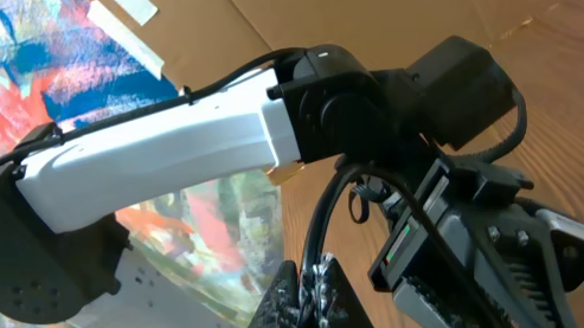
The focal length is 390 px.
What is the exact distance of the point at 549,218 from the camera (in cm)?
24.0

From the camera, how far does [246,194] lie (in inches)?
39.94

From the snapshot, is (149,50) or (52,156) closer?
(52,156)

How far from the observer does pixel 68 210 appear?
25.4 cm

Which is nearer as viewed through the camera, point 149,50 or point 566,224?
point 566,224

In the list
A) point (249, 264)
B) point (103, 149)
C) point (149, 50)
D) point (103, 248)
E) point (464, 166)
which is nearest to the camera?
point (464, 166)

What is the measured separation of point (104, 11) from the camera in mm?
737

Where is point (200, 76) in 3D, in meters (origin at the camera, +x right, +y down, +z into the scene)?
(-0.193, -0.187, 0.816)

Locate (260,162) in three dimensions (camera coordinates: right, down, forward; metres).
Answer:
(-0.021, -0.001, 0.251)

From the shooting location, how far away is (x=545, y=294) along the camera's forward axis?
0.598ft

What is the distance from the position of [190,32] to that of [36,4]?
0.946 ft

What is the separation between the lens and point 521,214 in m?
0.21

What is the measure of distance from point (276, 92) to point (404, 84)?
0.09 meters

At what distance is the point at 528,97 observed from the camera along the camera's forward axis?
641 mm

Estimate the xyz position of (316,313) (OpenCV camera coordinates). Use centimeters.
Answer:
(0.4, 2.6, 6.9)

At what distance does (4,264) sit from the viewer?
0.25 m

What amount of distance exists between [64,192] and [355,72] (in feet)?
0.65

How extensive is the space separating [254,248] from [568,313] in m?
0.99

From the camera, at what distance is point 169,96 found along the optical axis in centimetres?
84.4

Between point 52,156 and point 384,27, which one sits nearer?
point 52,156

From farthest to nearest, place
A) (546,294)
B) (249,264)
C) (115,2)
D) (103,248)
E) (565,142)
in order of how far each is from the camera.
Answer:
(249,264), (115,2), (565,142), (103,248), (546,294)

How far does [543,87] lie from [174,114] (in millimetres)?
645

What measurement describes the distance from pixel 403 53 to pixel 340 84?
64.1 cm
